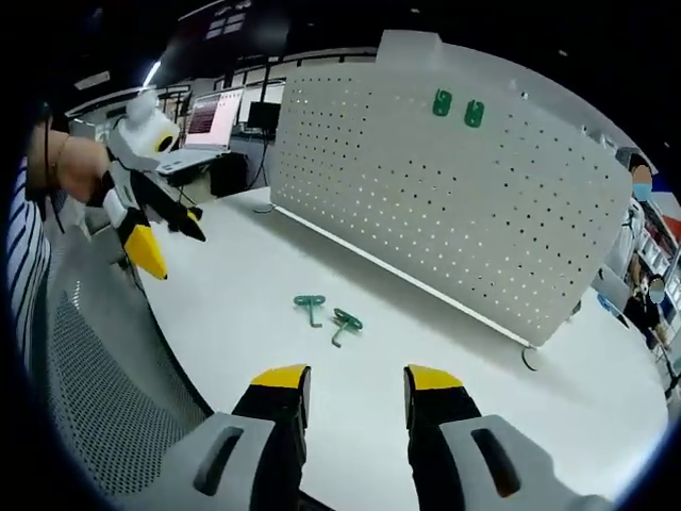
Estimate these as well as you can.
Operator: How far is the spot at pixel column 231, row 283 from me, looking through this camera?
Robot: 311 mm
Operator: What's the distance to the spot at pixel column 284, row 104 from the camera position?
Robot: 417 mm
Operator: distance camera the upright pegboard at pixel column 446, row 202
Robot: 323 mm
